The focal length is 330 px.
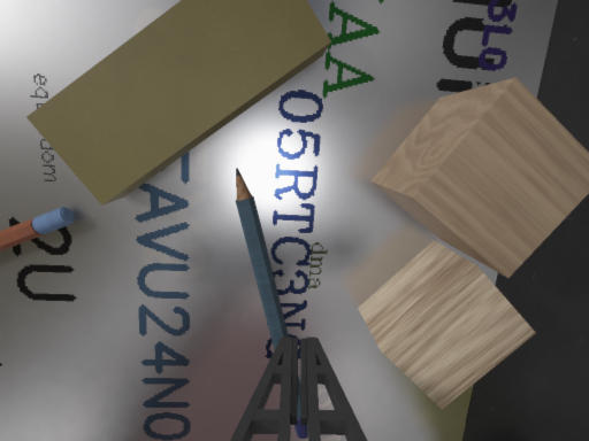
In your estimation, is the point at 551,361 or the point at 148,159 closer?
the point at 148,159

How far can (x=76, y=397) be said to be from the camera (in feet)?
0.566

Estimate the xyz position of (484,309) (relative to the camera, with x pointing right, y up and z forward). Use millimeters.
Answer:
(78, -36, 136)

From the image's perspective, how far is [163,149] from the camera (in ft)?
0.418

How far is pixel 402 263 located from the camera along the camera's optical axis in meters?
0.168

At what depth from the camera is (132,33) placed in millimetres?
136

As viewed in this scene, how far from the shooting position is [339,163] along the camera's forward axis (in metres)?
0.154

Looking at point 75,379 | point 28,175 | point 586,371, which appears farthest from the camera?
point 586,371

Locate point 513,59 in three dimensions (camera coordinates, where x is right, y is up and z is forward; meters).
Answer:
(0.099, 0.073, 0.149)

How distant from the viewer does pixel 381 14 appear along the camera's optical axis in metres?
0.141

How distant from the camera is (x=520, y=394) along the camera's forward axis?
0.634 feet

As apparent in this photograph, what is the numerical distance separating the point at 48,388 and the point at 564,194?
24.5 centimetres

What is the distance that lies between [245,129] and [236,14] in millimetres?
44

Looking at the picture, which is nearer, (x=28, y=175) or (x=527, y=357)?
(x=28, y=175)

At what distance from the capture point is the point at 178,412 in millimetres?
179

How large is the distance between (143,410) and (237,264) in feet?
0.318

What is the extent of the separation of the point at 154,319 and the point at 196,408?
0.056 m
